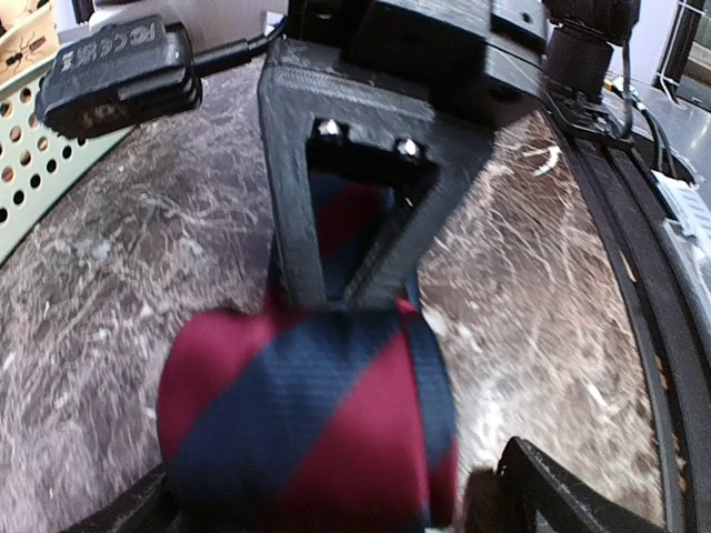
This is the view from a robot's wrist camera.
### Q: distance between the point at <156, 228> and the point at <537, 178> (millimetres)?
Just about 212 millimetres.

### Camera-to-point at <537, 178> range (millimetres)?
Estimated at 204 millimetres.

### What's the 3D distance the point at <72, 182> to the point at <386, 231> (millimetres)?
About 205 millimetres apart.

### distance from camera to the point at <386, 231> (millimetres)?
That's 111 millimetres.

### Measure the point at <639, 386> to the point at <667, 259>, straight line. Report lengths in millimetres.
Around 97 millimetres.

### Who's closer to the camera, the point at <72, 182> or the point at <639, 386>?
The point at <639, 386> is in front.

### The point at <156, 228> is less than 230 millimetres from camera, true? Answer yes or no.
Yes

### Find the distance between the point at <184, 259> and the camera. Report lengths in millimetres.
Roughly 154 millimetres from the viewpoint.

